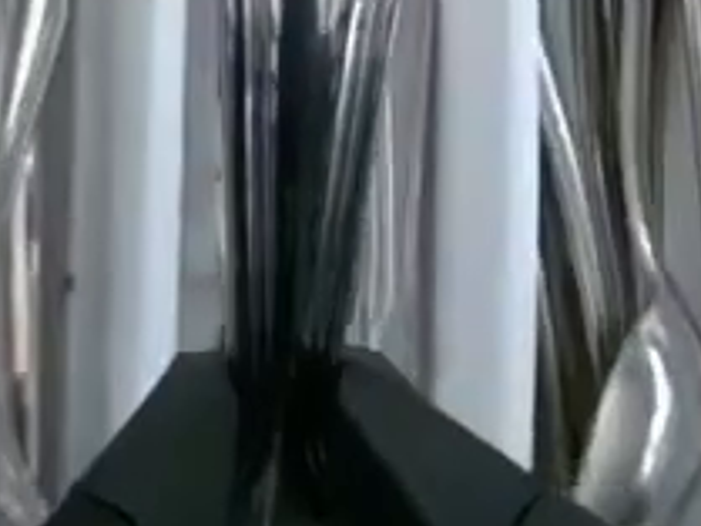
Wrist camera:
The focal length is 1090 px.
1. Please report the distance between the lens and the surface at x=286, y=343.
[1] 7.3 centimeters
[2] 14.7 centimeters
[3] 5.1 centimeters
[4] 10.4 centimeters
4
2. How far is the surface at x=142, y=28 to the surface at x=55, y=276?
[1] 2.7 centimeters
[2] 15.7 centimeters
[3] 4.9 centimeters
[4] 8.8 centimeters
3
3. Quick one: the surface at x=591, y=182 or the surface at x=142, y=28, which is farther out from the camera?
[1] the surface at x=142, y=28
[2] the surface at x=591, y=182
2
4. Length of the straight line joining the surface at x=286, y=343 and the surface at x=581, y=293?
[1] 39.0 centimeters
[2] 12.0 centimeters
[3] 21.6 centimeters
2
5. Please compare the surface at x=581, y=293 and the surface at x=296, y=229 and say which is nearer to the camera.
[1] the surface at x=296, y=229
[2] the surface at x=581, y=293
1
